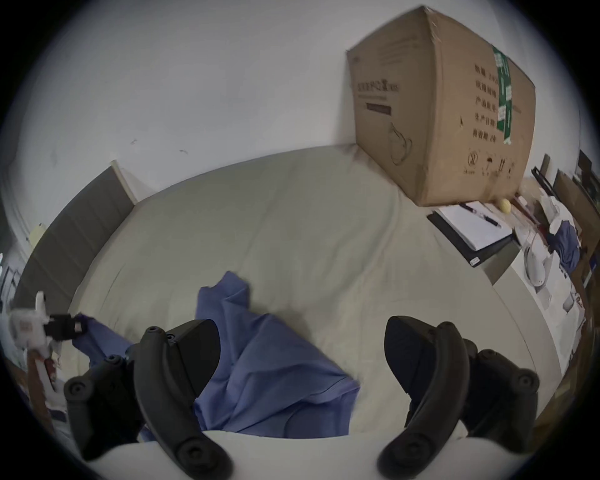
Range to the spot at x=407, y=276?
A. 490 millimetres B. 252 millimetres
B. 252 millimetres

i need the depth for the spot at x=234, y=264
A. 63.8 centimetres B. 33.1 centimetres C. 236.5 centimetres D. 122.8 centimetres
B. 33.1 centimetres

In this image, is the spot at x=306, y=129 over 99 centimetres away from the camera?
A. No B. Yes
A. No

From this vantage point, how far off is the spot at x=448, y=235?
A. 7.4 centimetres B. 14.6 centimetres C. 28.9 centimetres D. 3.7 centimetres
C. 28.9 centimetres

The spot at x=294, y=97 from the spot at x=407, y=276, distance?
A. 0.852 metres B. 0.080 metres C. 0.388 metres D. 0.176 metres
A. 0.852 metres

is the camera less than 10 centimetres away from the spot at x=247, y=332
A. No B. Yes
A. No

